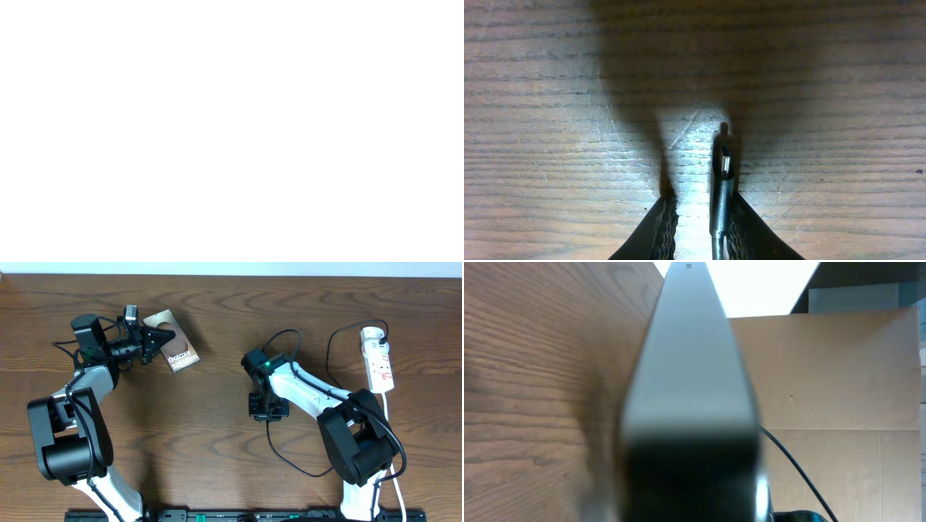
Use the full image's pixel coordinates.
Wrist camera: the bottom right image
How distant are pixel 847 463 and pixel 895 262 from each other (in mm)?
2623

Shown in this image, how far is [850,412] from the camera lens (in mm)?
1006

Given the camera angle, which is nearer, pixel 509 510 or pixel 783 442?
pixel 509 510

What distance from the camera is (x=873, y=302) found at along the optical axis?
9.601 feet

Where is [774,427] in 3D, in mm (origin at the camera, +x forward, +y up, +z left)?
(1062, -132, -293)

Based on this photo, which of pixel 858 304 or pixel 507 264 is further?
pixel 858 304

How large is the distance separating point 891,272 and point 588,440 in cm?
344.1

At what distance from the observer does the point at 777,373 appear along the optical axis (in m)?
1.064

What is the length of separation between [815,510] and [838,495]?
99mm

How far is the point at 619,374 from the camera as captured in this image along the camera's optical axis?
44.9 cm

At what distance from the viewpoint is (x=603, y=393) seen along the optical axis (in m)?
0.393

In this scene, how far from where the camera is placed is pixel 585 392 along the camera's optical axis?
34.5 centimetres

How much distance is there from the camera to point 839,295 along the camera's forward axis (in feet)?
9.737

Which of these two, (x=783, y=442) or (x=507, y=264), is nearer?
(x=507, y=264)

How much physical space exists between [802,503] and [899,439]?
0.401 metres

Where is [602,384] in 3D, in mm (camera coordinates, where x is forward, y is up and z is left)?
(393, 9, 126)

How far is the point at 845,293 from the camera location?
296.2 cm
